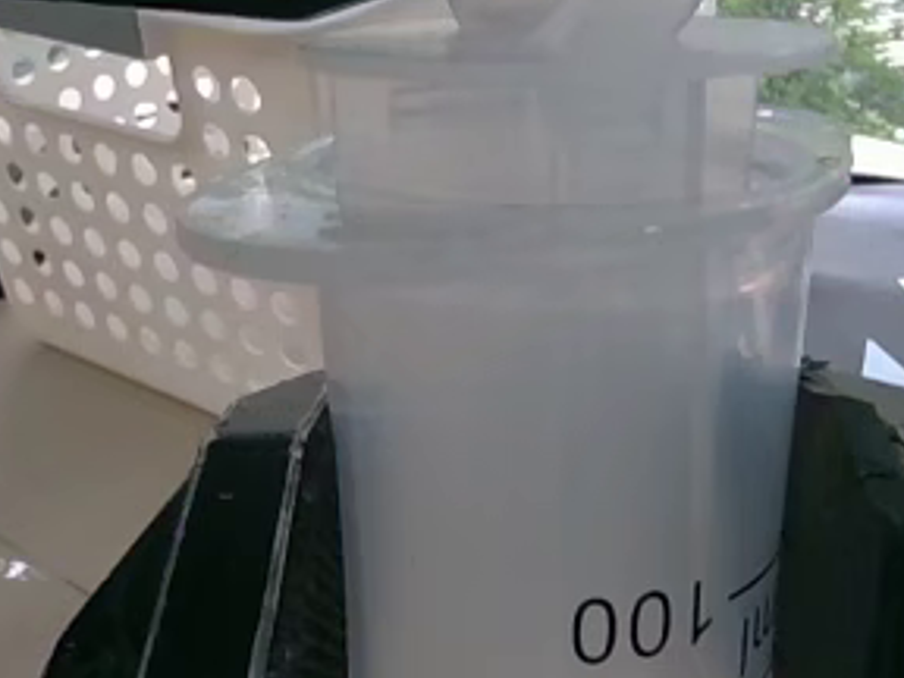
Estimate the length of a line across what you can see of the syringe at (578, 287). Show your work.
True size: about 4.2 cm
Edge pixels: (191, 239), (801, 315)
Size in pixels = sqrt((801 - 191)^2 + (315 - 239)^2) = 615 px
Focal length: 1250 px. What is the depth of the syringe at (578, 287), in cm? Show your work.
Depth = focal length * true size / size in pixels = 1250 * 4.2 / 615 = 8.5 cm
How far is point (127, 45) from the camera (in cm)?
29.3
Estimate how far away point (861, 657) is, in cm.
7.4
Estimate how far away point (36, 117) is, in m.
0.339
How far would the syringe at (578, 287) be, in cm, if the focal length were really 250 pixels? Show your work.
Depth = focal length * true size / size in pixels = 250 * 4.2 / 615 = 1.7 cm
